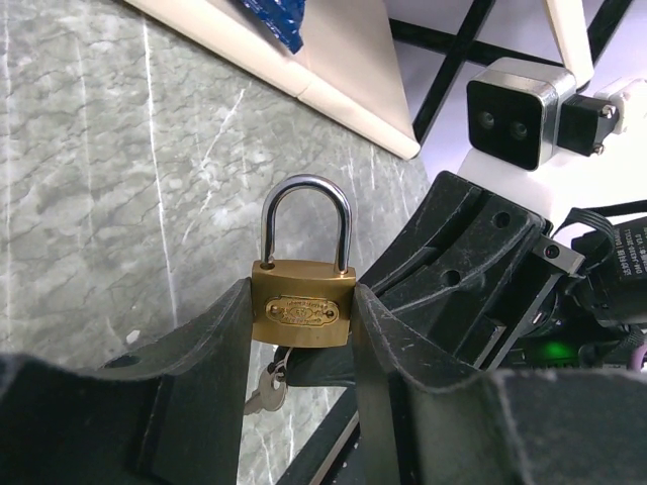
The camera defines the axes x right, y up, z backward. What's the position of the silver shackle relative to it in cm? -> (-0.8, 2.0, -12.7)
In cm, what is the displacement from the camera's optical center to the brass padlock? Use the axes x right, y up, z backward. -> (-0.7, -1.9, -14.0)
